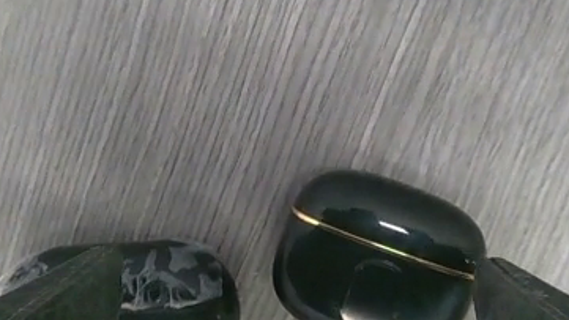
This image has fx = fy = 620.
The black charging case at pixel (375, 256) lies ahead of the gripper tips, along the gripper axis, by 0.6 centimeters.
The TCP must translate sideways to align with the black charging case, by 2.0 centimeters to the right.
